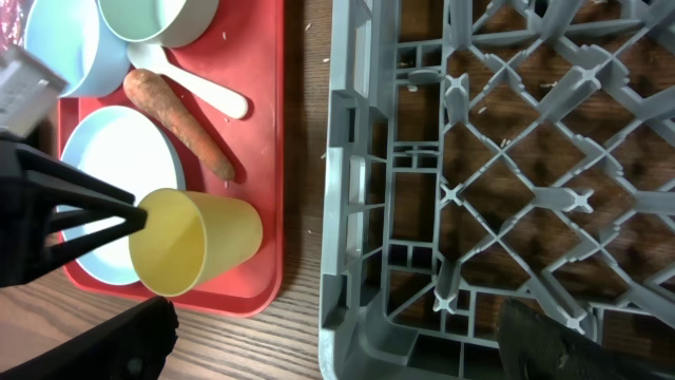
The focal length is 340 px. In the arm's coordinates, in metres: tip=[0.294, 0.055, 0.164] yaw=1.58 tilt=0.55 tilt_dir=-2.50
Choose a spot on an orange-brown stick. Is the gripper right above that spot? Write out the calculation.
Orange-brown stick: pixel (149, 91)
Going straight down, the gripper lands at: (410, 240)
Offset right in the picture ≈ -0.235 m
Offset up in the picture ≈ 0.125 m
Picture right, in the arm's axes = (cos(yaw), sin(yaw)) = (cos(1.58), sin(1.58)) = (-0.009, 1.000)
Picture up, in the arm's axes = (-sin(yaw), cos(yaw)) = (-1.000, -0.009)
Move = offset right × picture right + offset up × picture up = -0.235 × (-0.009, 1.000) + 0.125 × (-1.000, -0.009) = (-0.123, -0.236) m
Goal = tip + move = (0.294, 0.055) + (-0.123, -0.236) = (0.171, -0.181) m
Length of the move = √((-0.123)² + (-0.236)²) = 0.266 m
Lined up (within 0.02 m)? 0.266 ≥ 0.02, so no
